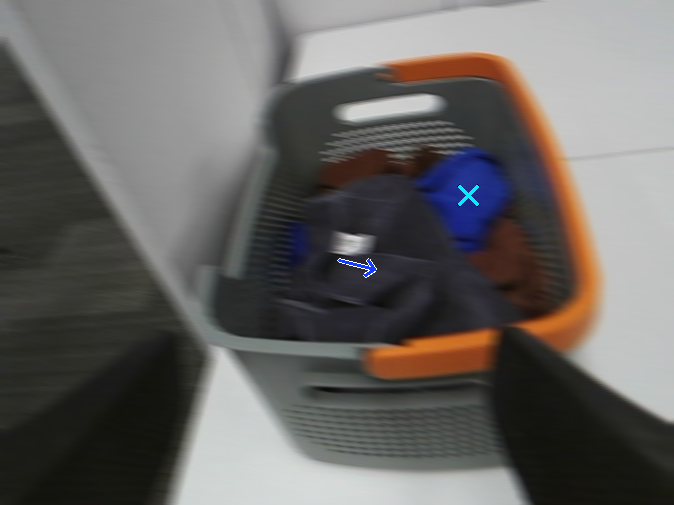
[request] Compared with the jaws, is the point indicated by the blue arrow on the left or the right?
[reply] right
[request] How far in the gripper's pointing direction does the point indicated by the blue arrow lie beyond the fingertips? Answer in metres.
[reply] around 0.306 meters
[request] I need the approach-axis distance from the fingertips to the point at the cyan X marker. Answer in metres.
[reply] around 0.415 meters
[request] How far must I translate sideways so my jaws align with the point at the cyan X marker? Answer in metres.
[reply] 0.144 meters to the right
